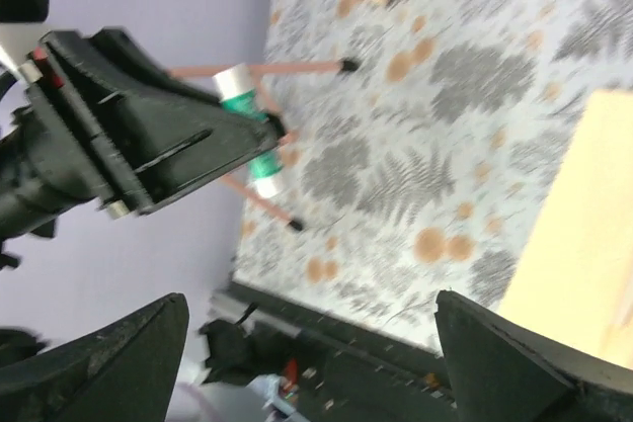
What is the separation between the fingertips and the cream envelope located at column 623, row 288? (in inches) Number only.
12.1
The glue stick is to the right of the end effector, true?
No
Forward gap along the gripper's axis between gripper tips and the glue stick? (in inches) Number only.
5.2
